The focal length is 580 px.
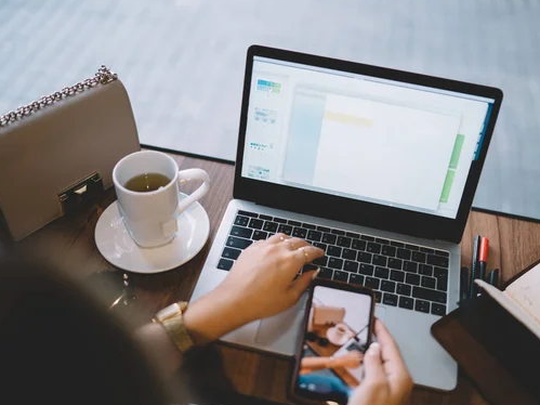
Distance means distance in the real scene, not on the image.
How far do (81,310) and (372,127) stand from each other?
23.2 inches

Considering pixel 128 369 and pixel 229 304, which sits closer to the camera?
pixel 128 369

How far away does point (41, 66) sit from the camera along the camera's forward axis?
76.7 inches

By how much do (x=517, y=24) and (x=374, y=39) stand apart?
637 millimetres

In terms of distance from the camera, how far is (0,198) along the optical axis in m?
0.87

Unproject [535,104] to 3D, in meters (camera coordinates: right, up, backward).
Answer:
(0.91, 0.34, -1.97)

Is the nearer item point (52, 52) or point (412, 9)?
point (52, 52)

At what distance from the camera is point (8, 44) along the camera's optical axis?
2020mm

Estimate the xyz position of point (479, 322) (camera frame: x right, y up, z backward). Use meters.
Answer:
(0.30, -0.17, -0.81)

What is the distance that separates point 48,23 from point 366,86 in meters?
1.66

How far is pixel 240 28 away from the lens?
2.23 m

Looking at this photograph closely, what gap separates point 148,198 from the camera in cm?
84

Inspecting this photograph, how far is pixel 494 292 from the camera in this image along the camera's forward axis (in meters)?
0.77

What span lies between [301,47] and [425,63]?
1.52ft

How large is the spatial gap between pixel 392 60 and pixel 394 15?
12.9 inches

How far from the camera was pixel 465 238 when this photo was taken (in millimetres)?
987

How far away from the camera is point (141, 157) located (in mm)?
900

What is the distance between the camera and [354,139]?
2.95ft

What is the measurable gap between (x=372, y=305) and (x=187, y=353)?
0.87 ft

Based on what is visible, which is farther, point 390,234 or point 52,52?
point 52,52

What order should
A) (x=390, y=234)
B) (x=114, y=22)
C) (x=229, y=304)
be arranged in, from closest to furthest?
1. (x=229, y=304)
2. (x=390, y=234)
3. (x=114, y=22)

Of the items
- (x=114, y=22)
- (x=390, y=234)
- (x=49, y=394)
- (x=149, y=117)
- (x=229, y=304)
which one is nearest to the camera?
(x=49, y=394)

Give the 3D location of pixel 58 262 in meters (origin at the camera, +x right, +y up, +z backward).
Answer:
(-0.33, -0.09, -0.92)
